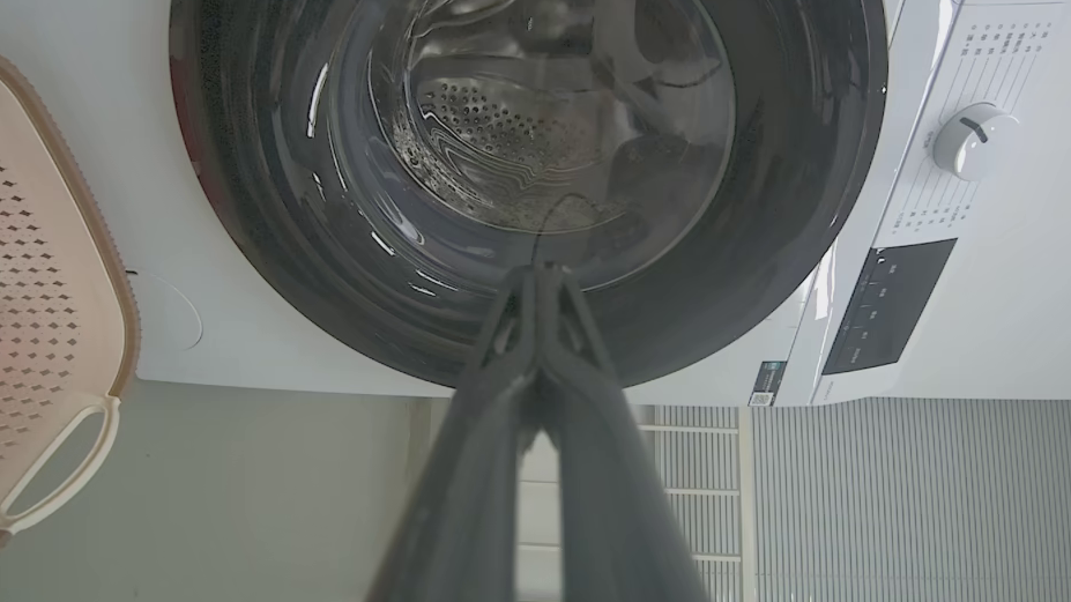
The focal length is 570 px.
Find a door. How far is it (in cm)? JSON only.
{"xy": [275, 139], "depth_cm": 42.9}
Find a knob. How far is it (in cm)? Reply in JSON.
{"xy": [972, 141], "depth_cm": 42.1}
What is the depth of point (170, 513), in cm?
73.3
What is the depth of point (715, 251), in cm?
46.3
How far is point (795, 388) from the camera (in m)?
0.588
